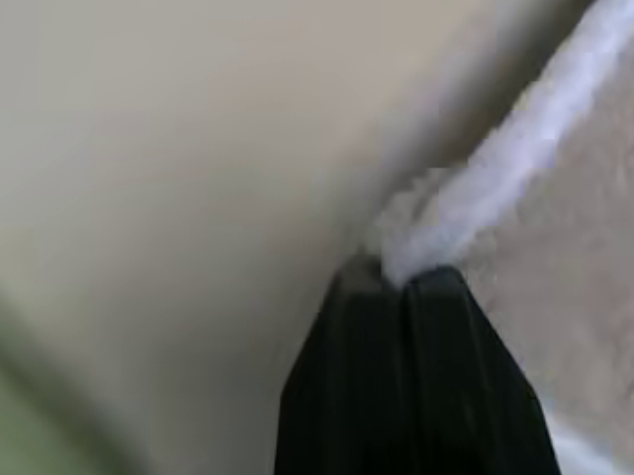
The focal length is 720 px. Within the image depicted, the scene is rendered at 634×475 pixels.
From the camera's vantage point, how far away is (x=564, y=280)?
0.157 metres

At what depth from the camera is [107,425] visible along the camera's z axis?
18.9 cm

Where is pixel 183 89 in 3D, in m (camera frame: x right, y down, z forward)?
(-0.041, -0.045, 0.216)

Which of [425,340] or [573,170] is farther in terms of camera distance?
[573,170]

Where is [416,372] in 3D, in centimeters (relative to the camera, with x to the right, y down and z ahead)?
(1.1, 1.6, 8.3)

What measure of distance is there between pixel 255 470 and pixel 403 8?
0.140m

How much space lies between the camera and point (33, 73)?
223 millimetres

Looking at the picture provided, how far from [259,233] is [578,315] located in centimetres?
8.8

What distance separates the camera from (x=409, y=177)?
0.198 meters

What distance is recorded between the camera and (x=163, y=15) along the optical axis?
0.736 ft

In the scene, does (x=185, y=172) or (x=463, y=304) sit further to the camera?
(x=185, y=172)

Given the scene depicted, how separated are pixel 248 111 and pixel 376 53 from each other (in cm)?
4.2

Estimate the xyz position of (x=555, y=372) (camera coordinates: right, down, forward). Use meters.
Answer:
(0.052, 0.029, 0.154)

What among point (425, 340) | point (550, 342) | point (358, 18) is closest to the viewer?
point (425, 340)

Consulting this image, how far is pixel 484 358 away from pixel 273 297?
0.377 ft

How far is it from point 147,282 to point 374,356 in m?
0.129

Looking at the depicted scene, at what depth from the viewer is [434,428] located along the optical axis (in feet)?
0.244

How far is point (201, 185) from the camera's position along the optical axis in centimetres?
20.8

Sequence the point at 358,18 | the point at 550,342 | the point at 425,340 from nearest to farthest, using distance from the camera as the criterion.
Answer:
the point at 425,340 < the point at 550,342 < the point at 358,18

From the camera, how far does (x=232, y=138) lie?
0.690 ft

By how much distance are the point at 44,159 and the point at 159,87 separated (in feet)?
0.135

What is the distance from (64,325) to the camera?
0.200m

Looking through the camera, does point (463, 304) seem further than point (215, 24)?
No
